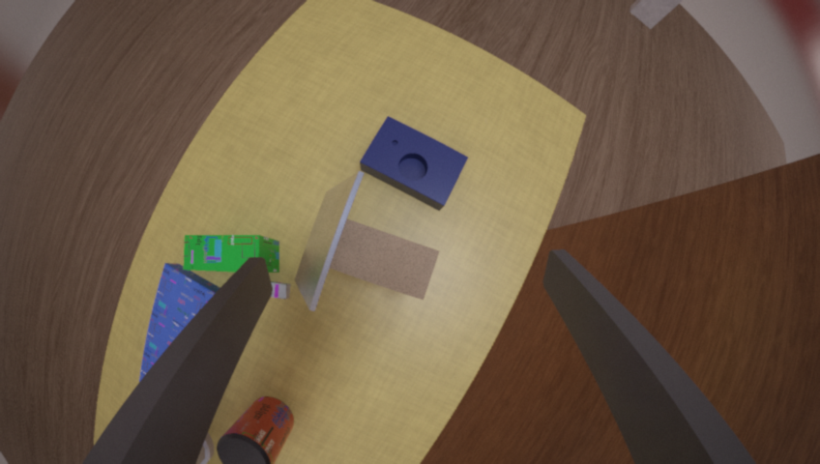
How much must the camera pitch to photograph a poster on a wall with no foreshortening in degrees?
81

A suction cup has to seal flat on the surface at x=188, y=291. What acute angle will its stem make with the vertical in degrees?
0

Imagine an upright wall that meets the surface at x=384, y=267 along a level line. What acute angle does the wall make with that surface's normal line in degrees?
0

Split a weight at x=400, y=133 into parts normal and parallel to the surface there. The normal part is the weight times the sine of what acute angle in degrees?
90

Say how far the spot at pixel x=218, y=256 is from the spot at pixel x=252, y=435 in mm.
203

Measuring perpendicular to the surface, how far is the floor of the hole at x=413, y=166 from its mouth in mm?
20

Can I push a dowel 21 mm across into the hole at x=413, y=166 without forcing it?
yes

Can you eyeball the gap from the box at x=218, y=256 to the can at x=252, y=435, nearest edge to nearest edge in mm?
175

